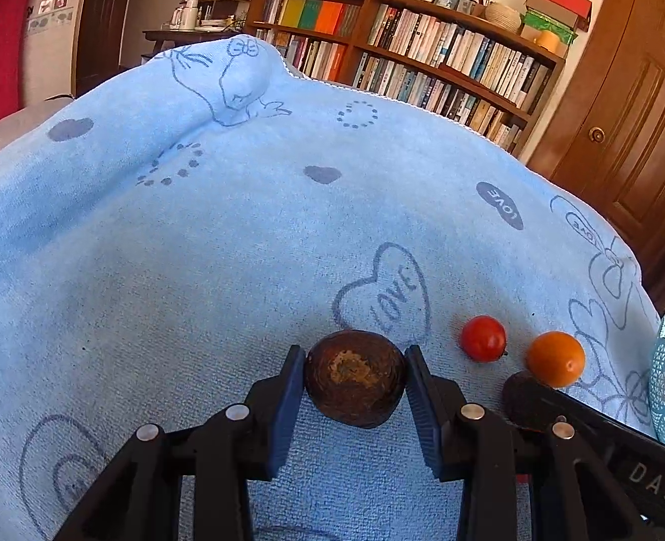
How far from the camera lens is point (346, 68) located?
117.4 cm

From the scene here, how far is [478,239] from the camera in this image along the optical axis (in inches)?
9.50

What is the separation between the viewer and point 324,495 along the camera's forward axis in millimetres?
96

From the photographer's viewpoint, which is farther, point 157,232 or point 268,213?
point 268,213

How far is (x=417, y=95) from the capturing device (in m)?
1.081

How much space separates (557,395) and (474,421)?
67 millimetres

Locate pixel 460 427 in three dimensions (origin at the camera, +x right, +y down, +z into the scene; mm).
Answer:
(34, 42, 70)

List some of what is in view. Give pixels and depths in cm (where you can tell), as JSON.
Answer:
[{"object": "bookshelf", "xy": [406, 64], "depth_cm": 103.3}, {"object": "blue towel", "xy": [206, 249], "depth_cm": 16.2}, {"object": "dark brown wrinkled fruit", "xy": [355, 379], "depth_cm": 10.5}, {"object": "wooden door", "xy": [657, 124]}]

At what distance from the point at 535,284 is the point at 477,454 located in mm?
220

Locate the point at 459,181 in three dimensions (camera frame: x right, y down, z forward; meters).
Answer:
(0.141, -0.100, 0.315)

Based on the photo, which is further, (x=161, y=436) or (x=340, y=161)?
(x=340, y=161)

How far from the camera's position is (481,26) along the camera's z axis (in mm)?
737

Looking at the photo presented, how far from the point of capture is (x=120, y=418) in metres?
0.092

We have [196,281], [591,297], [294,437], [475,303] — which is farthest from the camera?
[591,297]

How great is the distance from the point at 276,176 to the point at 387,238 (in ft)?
0.314

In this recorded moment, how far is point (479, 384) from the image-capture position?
0.149 m

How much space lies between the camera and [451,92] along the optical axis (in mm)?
989

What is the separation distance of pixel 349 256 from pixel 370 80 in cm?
129.7
